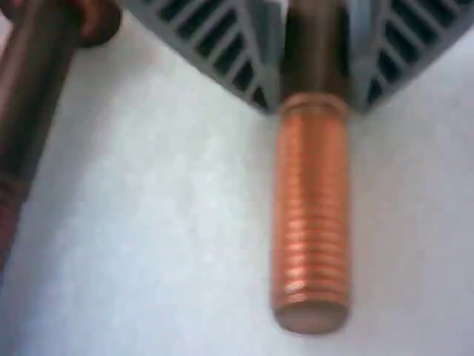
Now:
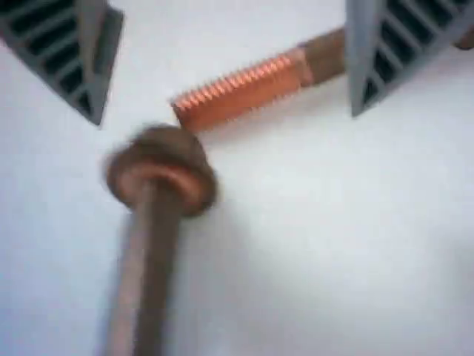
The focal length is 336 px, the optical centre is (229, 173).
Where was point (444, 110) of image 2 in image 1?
out of view
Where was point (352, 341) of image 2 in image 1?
out of view
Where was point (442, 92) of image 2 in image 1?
out of view
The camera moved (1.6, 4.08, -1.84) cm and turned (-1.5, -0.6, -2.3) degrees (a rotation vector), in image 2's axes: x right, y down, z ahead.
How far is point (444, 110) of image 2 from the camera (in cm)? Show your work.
In image 1: out of view, so can't triangulate
Depth: about 14.0 cm
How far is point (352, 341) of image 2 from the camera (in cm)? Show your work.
In image 1: out of view, so can't triangulate
Depth: about 22.1 cm
